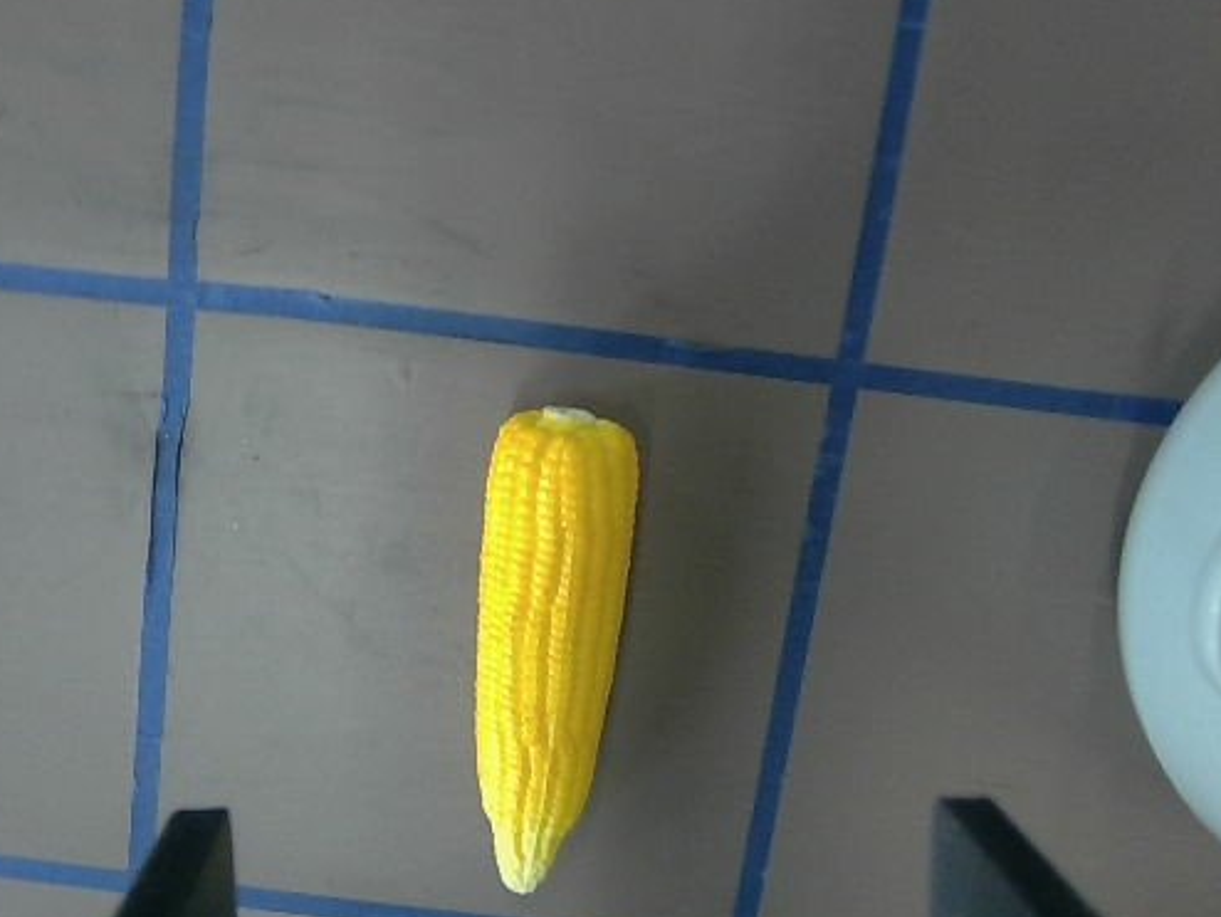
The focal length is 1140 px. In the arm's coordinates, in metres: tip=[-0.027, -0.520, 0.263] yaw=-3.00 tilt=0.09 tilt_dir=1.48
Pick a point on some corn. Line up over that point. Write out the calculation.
Corn: at (562, 473)
Going straight down, the gripper lands at: (534, 470)
Gap right in the picture ≈ 0.009 m
Gap up in the picture ≈ 0.000 m
Picture right, in the arm's axes = (cos(yaw), sin(yaw)) = (cos(-3.00), sin(-3.00)) = (-0.990, -0.141)
Picture up, in the arm's axes = (-sin(yaw), cos(yaw)) = (0.141, -0.990)
Move = gap right × picture right + gap up × picture up = 0.009 × (-0.990, -0.141) + 0.000 × (0.141, -0.990) = (-0.009, -0.001) m
New position = tip + move = (-0.027, -0.520) + (-0.009, -0.001) = (-0.036, -0.521) m
Length of the move = √((-0.009)² + (-0.001)²) = 0.009 m
Lined up to begin with (within 0.02 m)? 0.009 < 0.02, so yes
